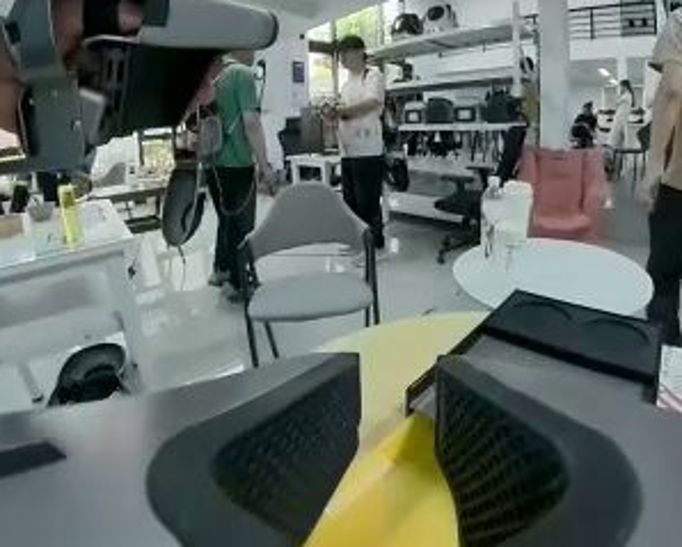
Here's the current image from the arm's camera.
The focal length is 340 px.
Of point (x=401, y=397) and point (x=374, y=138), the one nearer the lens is point (x=401, y=397).
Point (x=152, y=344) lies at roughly 1.96 m from the camera.
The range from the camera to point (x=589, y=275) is 0.73 m.
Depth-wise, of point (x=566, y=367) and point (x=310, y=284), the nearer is point (x=566, y=367).
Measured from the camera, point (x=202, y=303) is 2.36 m away.
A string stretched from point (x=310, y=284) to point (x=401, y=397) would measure 0.97 m.
